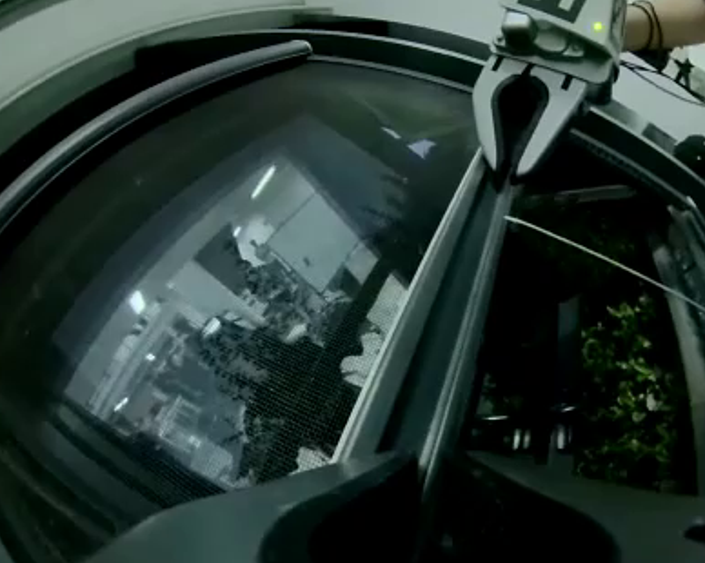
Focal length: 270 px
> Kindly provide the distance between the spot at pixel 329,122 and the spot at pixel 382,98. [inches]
about 3.9in
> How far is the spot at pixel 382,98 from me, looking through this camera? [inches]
about 12.6in
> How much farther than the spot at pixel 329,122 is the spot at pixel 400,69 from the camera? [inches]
about 5.5in
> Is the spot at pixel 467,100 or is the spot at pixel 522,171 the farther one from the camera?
the spot at pixel 467,100
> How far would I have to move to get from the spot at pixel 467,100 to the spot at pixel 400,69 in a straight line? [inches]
about 5.9in
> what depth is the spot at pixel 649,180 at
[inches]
about 11.0in
